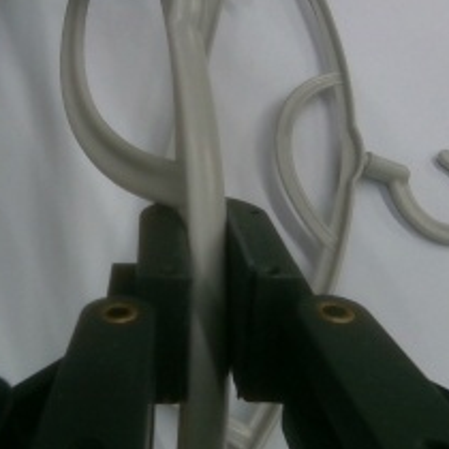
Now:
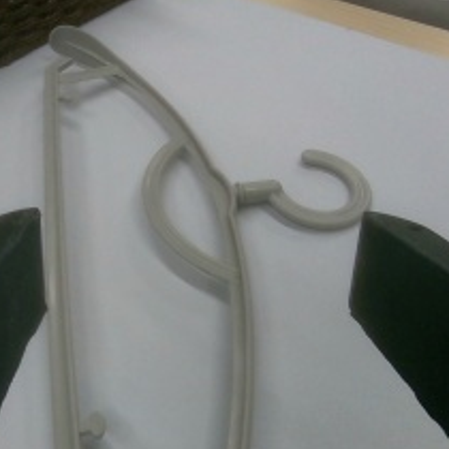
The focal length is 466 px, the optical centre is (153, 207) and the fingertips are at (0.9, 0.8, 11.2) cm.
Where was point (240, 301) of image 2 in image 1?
[329, 270]
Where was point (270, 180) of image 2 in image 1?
[402, 165]
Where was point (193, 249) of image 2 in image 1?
[303, 196]
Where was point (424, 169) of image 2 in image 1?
out of view
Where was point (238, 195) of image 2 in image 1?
[366, 165]
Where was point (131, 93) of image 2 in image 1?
out of view
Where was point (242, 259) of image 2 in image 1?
[346, 231]
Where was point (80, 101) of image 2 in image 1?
out of view
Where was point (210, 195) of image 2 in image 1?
[337, 151]
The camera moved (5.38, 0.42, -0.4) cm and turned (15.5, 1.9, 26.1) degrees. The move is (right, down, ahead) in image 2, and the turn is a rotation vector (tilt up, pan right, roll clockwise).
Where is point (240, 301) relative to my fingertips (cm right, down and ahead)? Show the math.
In image 1: (329, 270)
Lens distortion: small
With the camera's turn undone = (329, 270) rotated by (-15.5, -1.9, -26.1) degrees = (359, 313)
Disparity in x = 359 - 240 = 119 px
Pixels from centre = 359 - 153 = 206 px
Depth = (focal length * move right - pixels from centre * move ahead) / disparity = (466 * 5.38 - 206 * (-0.4)) / 119 = (2507.08 - (-82.4)) / 119 = 2589.48 / 119 = 21.8 cm
Right of the camera = (x - centre x) * depth / focal length = (240 - 153) * 21.8 / 466 = 4.1 cm
Down from the camera = (y - centre y) * depth / focal length = (301 - 207) * 21.8 / 466 = 4.4 cm
Offset = (right, down, depth) - fingertips = (4.1, 4.4, 21.8) - (0.9, 0.8, 11.2) = (3.2, 3.6, 10.6) cm
If I closed now, would that point be between the fingertips? no
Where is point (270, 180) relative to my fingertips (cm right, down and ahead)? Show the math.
In image 1: (402, 165)
Lens distortion: small
With the camera's turn undone = (402, 165) rotated by (-15.5, -1.9, -26.1) degrees = (364, 188)
Disparity in x = 364 - 270 = 94 px
Pixels from centre = 364 - 153 = 211 px
Depth = (focal length * move right - pixels from centre * move ahead) / disparity = (466 * 5.38 - 211 * (-0.4)) / 94 = (2507.08 - (-84.4)) / 94 = 2591.48 / 94 = 27.6 cm
Right of the camera = (x - centre x) * depth / focal length = (270 - 153) * 27.6 / 466 = 6.9 cm
Down from the camera = (y - centre y) * depth / focal length = (180 - 207) * 27.6 / 466 = -1.6 cm
Offset = (right, down, depth) - fingertips = (6.9, -1.6, 27.6) - (0.9, 0.8, 11.2) = (6.0, -2.4, 16.4) cm
If I closed now, would that point be between the fingertips? no
